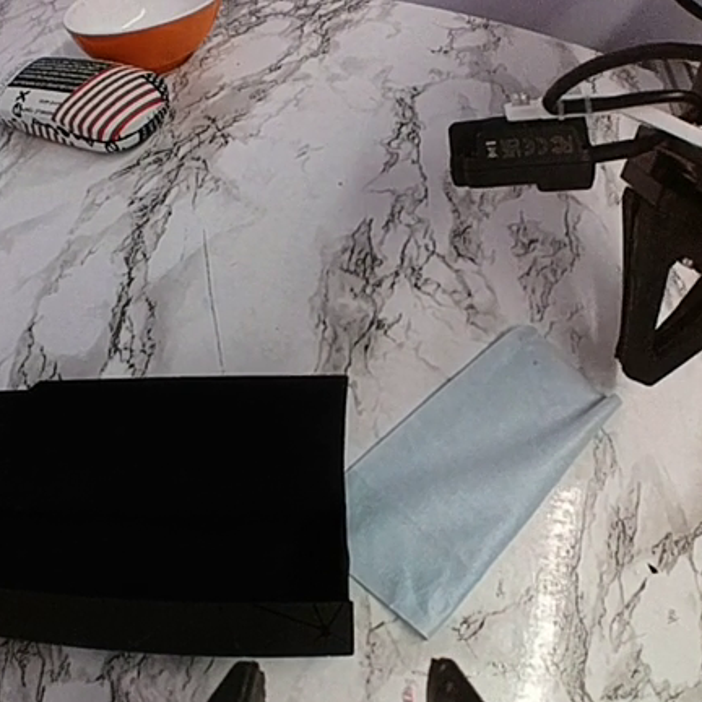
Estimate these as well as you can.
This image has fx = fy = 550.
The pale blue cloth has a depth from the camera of 0.212 meters.
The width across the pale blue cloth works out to 0.065 meters.
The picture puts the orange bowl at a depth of 0.290 meters.
